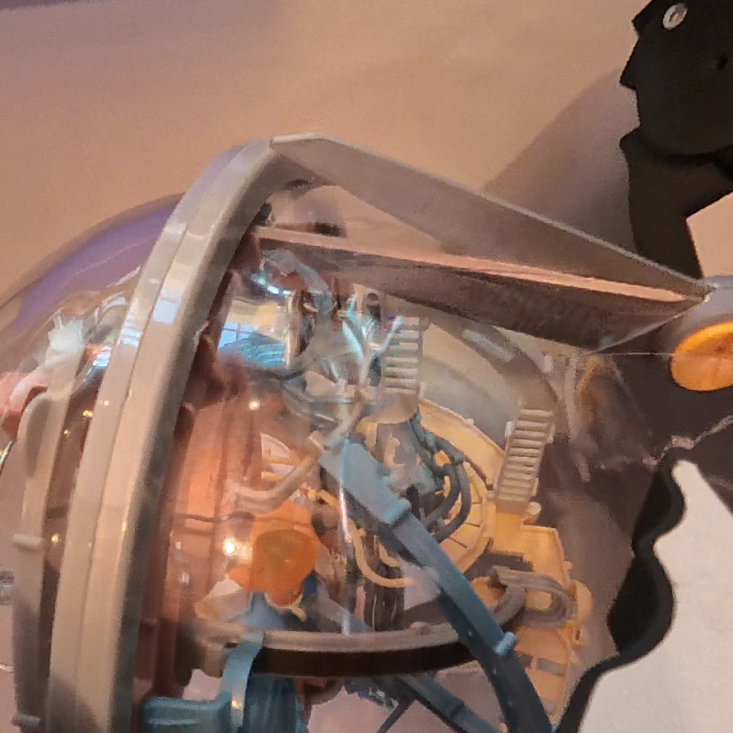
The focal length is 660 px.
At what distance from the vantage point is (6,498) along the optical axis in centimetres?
10.2

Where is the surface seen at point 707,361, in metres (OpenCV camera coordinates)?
(0.069, 0.002, 0.153)

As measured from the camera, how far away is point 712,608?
8.9 cm

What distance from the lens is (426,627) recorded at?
105 millimetres

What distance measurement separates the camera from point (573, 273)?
147mm

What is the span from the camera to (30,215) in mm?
313

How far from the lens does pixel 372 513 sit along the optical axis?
105 millimetres

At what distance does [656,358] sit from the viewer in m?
0.152

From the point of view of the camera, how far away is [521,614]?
0.413 feet

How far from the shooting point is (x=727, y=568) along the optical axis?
3.86 inches
